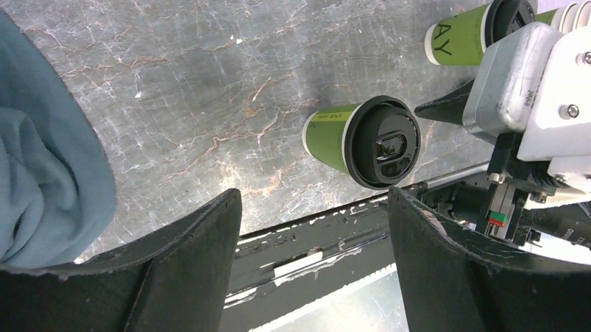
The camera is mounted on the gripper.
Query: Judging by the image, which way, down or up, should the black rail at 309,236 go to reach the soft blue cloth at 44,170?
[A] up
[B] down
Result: [A] up
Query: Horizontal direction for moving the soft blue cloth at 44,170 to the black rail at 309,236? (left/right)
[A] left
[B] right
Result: [B] right
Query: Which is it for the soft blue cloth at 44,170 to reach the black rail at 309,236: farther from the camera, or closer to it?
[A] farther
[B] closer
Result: [A] farther
